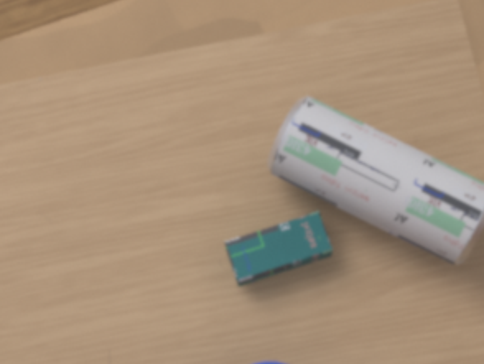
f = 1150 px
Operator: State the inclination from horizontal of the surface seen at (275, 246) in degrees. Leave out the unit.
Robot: 0
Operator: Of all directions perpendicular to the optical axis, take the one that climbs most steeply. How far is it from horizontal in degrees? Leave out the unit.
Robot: 15
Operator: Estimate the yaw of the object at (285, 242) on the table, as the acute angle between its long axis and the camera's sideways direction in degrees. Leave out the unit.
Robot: 18
